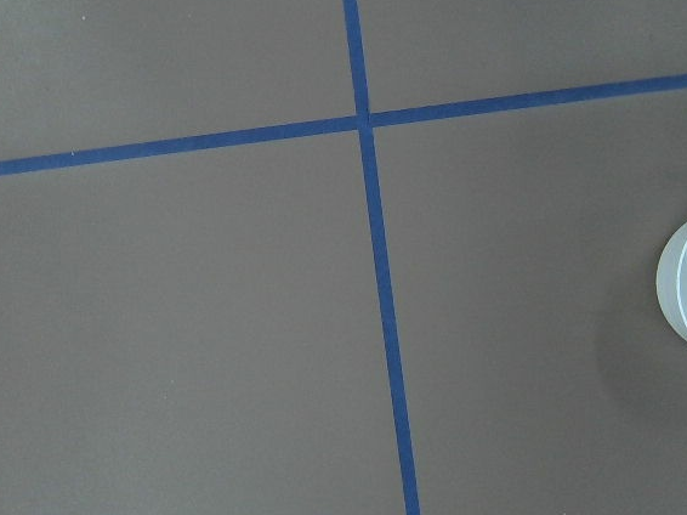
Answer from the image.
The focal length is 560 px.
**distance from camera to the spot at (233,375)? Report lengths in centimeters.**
40.0 centimetres.

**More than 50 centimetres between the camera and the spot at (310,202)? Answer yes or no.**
No.

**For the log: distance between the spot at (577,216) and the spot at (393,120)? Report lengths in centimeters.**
14.6 centimetres.

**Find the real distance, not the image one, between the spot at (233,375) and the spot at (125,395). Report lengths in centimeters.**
7.9 centimetres.

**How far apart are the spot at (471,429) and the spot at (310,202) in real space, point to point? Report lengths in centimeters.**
19.8 centimetres.

